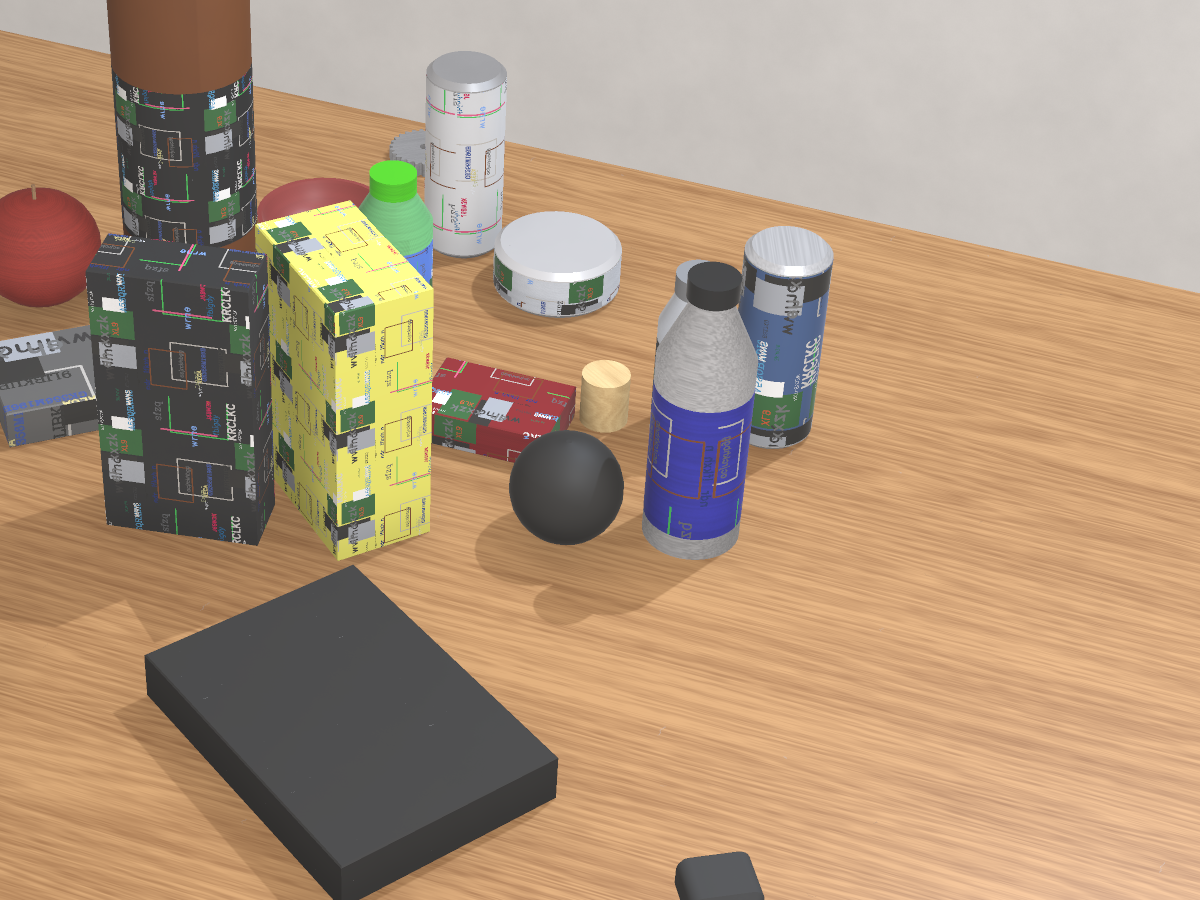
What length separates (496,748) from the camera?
1.26m

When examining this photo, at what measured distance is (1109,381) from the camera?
1609 millimetres

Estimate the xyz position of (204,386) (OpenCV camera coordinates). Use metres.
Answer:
(-0.218, -0.035, 1.364)

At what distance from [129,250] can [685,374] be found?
0.31 m

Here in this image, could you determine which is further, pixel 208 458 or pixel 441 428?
pixel 441 428

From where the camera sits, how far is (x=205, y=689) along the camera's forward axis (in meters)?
1.29

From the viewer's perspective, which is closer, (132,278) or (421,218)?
(132,278)

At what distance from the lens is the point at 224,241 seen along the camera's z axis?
160.5 centimetres

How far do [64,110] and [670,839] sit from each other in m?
0.83

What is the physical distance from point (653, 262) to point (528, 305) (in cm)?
11.2

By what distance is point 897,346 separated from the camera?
1.63 m

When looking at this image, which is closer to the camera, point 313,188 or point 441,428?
point 441,428

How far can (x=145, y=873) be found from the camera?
48.10 inches

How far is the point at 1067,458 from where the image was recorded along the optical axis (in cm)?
153.9

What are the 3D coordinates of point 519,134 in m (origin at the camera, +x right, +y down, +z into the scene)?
(-0.065, -0.254, 1.994)

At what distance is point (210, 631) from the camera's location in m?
1.32

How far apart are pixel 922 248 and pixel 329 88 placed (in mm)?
562
